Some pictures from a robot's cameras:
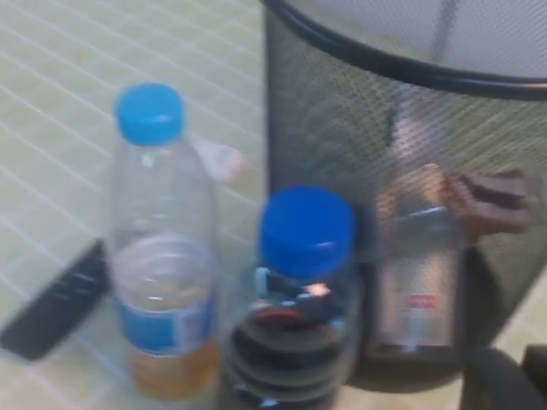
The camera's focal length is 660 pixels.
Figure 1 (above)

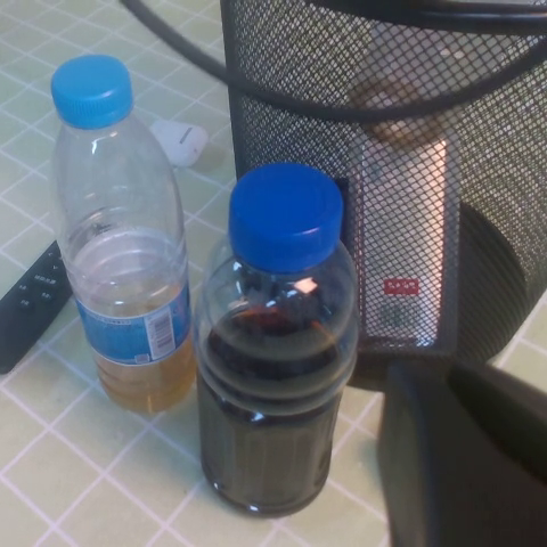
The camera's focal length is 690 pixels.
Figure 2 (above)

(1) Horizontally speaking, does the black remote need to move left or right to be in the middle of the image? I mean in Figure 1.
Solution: right
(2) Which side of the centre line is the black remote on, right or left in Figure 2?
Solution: left
